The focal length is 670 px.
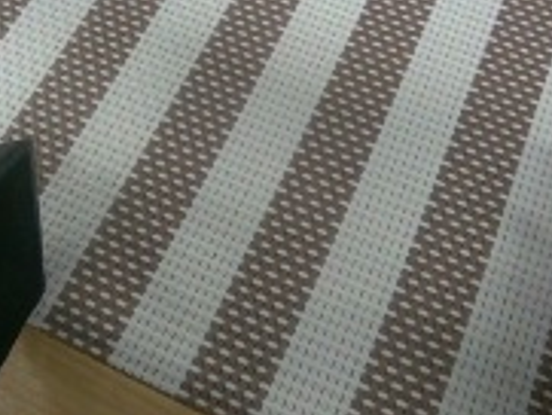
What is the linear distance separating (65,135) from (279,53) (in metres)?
0.040

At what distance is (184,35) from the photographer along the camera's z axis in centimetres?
11.7

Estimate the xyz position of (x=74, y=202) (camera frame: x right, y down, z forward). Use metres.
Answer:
(-0.032, -0.001, 0.105)

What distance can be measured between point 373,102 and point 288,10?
0.078 feet

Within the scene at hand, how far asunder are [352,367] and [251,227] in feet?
0.084

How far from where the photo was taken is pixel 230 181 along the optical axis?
107mm

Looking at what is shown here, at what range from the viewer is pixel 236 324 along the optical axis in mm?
100

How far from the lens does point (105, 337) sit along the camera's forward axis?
0.324ft

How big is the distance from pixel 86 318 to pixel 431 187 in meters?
0.057

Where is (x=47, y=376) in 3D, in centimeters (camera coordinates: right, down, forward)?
(-3.3, 2.4, 9.7)

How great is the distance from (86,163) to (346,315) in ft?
0.157

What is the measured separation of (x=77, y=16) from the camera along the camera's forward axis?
0.385ft

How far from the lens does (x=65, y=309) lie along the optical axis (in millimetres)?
100

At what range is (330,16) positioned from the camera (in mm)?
119

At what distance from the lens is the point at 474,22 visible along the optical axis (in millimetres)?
119

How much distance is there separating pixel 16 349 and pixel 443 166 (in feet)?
0.236

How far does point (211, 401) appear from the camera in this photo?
0.316 ft

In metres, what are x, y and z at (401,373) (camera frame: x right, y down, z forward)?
(0.018, 0.024, 0.099)
